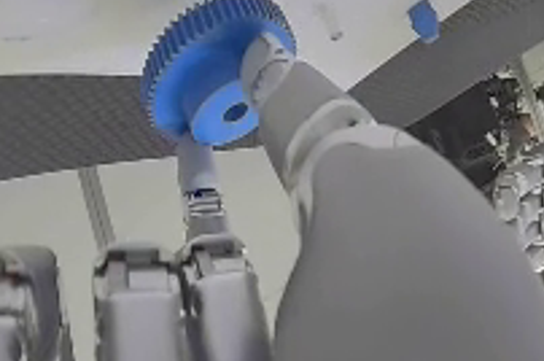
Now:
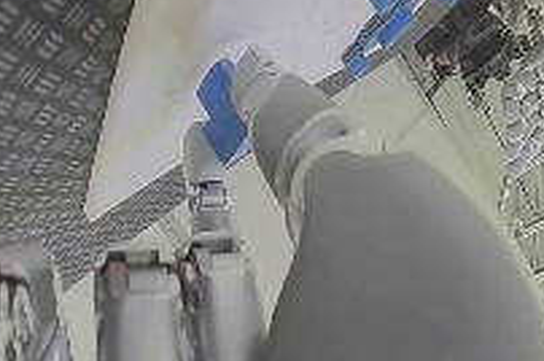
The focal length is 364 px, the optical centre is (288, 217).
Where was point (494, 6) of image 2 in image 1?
[492, 135]
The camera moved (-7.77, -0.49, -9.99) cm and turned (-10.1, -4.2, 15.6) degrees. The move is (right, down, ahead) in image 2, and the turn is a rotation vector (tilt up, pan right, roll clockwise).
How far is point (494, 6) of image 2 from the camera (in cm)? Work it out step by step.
Same point in image 1: (492, 135)
Lens distortion: too large to triangulate
Depth by eye ≈ 155.7 cm
